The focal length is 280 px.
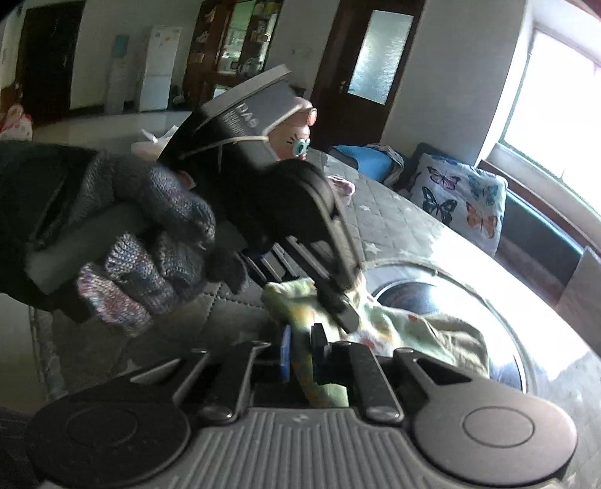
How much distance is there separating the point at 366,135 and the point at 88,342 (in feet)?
8.253

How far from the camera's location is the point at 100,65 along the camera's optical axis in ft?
9.538

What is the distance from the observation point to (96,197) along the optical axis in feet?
0.377

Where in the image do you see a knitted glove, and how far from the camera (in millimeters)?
(147,257), 118 millimeters

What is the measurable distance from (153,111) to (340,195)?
4.553 meters

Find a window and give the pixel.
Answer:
(558,123)

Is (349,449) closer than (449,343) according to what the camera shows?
Yes

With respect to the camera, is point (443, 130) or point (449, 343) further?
point (443, 130)

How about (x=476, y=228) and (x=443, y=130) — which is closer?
(x=476, y=228)

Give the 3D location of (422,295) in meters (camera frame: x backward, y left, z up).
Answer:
(-0.338, -0.158, -0.064)

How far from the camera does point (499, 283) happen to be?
428mm

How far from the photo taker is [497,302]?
14.53 inches

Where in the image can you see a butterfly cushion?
[459, 199]

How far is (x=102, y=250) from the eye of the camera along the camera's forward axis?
11.0cm

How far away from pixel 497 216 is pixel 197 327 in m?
1.680

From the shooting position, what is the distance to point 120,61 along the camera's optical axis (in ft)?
9.858

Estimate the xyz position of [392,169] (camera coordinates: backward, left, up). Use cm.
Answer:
(-165.3, -56.9, 47.1)

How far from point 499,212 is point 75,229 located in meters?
1.789

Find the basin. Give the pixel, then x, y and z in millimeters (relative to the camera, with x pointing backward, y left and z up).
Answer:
[502, 340], at (-292, -272, -125)

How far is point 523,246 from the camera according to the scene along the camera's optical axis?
1355 mm

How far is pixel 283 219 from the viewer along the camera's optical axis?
0.155 meters
